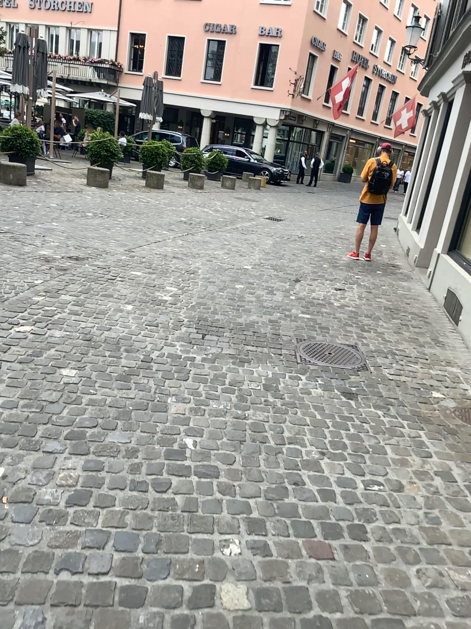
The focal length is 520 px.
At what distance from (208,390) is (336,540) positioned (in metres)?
1.26

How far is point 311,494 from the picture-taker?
2.19 m

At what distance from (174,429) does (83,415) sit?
0.45 m

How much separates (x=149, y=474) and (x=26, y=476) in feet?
1.58

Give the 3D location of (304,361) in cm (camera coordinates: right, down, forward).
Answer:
(49, 37, 366)

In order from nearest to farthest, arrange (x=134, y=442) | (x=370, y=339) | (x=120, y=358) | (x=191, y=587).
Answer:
(x=191, y=587)
(x=134, y=442)
(x=120, y=358)
(x=370, y=339)

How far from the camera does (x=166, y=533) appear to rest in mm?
1853

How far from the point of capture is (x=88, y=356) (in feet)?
10.6

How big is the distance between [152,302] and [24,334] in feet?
4.07

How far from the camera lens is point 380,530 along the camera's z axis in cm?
201

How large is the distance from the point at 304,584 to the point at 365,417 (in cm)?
136

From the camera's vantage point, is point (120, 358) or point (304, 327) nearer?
point (120, 358)

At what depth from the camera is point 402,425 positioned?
9.53 ft

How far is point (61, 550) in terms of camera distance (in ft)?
5.65

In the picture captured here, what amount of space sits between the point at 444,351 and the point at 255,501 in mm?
2752

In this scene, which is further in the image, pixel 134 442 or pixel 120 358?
pixel 120 358

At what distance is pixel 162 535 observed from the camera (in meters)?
1.84

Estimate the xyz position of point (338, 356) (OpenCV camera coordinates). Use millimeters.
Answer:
(764, 357, 3840)

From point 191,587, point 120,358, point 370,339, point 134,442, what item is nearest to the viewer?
point 191,587

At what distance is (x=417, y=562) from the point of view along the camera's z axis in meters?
1.87

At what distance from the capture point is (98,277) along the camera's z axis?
494 centimetres

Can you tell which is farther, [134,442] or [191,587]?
[134,442]

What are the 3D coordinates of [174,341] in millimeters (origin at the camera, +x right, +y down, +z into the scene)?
(-426, 239, 3680)
